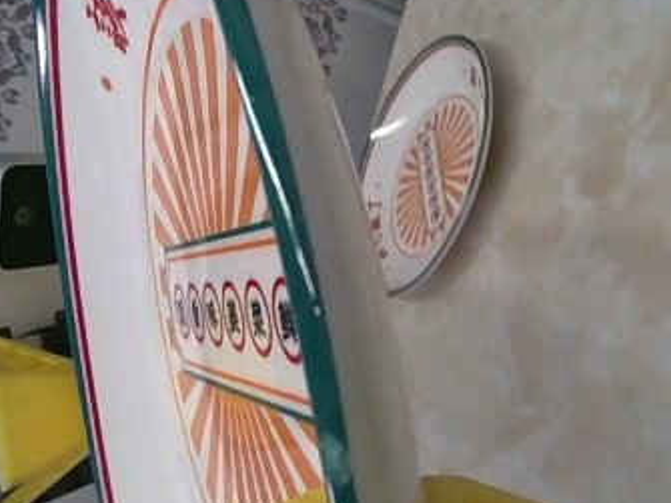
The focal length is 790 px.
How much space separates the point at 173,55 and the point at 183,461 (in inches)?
3.77

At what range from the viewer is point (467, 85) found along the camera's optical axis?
57.9 cm

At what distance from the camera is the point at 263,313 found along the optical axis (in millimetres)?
141

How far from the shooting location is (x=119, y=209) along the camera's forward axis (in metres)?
0.197

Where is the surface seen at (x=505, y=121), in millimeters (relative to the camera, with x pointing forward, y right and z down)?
(516, 114, -87)

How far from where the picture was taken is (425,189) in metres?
0.601

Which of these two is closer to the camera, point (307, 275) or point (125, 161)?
point (307, 275)

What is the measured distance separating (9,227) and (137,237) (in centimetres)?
12.4

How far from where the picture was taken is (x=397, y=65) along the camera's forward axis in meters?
0.721

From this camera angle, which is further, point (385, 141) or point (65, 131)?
point (385, 141)

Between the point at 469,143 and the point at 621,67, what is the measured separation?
0.151 metres

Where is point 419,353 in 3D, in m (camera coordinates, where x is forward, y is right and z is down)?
(0.548, 0.059, 0.070)

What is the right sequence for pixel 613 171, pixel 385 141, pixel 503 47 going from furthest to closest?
1. pixel 385 141
2. pixel 503 47
3. pixel 613 171

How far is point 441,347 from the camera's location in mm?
521

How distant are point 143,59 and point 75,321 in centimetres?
8.5

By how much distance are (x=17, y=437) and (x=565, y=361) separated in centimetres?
27.1

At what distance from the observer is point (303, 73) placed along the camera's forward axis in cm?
6.0

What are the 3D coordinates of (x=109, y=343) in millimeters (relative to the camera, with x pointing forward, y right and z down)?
(209, -58, 24)

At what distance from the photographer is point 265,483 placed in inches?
5.99

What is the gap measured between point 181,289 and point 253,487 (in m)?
0.046

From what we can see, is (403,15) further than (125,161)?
Yes

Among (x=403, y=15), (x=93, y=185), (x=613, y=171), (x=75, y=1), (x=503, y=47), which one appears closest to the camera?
(x=75, y=1)

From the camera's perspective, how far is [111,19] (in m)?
0.168
